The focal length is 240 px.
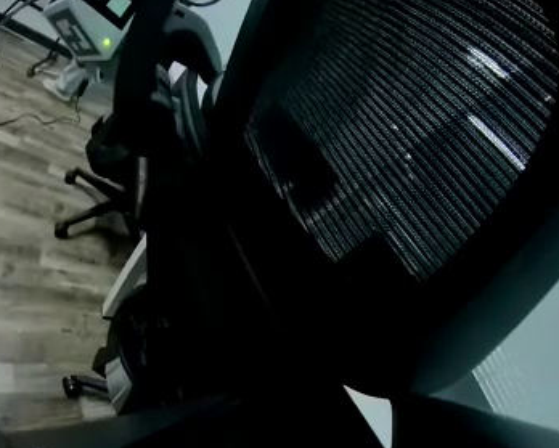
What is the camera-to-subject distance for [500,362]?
525 mm

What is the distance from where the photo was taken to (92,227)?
3.887 feet

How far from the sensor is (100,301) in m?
0.94

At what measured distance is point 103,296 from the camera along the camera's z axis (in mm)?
970

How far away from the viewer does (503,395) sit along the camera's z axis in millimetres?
466

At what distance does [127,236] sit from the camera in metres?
1.32

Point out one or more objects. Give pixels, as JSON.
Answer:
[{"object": "backrest", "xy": [426, 106]}]

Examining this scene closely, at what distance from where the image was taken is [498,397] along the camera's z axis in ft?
1.55
